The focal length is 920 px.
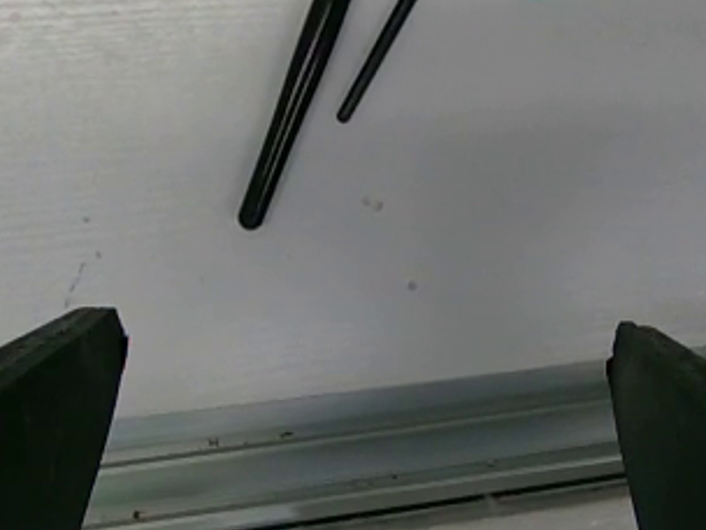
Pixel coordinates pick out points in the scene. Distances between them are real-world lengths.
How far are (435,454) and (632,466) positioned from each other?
304mm

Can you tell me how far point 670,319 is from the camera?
410 millimetres

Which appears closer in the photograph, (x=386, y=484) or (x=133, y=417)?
(x=133, y=417)

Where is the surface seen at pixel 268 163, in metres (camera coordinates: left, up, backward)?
(0.034, 0.041, -0.371)

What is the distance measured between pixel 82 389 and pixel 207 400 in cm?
27.1

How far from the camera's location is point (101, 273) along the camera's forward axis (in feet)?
1.261

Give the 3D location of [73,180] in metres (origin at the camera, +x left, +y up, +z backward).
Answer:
(0.113, 0.034, -0.374)

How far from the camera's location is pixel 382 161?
38.2cm

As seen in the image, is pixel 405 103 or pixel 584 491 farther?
pixel 584 491

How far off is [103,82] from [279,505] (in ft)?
0.678

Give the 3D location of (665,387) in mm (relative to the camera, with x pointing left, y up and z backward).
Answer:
(-40, -16, -116)

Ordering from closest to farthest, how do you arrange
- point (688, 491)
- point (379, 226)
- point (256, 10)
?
point (688, 491) < point (256, 10) < point (379, 226)

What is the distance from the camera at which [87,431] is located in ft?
0.456

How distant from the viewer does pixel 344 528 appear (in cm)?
42.8

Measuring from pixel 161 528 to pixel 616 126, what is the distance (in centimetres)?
27.5

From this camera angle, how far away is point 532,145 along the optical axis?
1.263ft

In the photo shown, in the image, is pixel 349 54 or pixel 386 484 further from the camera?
pixel 386 484

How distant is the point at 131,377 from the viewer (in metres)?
0.397

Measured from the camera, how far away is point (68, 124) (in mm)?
368

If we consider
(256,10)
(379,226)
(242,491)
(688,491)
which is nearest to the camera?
(688,491)

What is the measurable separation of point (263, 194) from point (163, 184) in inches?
1.63

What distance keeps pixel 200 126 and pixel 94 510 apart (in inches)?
7.18

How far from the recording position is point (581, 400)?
425 mm
